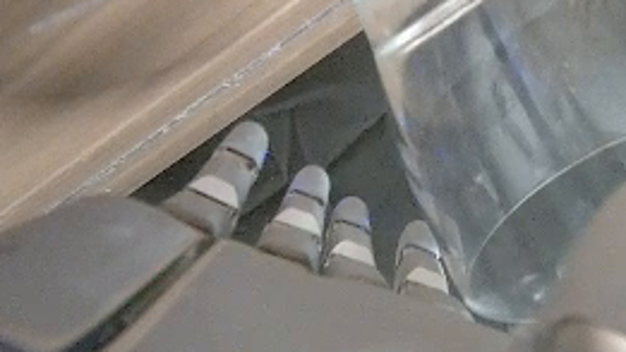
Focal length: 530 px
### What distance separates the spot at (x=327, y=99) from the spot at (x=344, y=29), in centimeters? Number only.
13.1

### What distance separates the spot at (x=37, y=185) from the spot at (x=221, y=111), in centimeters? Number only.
19.0

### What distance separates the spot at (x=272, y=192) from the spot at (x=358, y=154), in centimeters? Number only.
10.6

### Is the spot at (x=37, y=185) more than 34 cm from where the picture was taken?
No.

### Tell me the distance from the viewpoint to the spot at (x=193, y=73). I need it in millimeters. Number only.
247

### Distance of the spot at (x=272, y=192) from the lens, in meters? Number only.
0.615

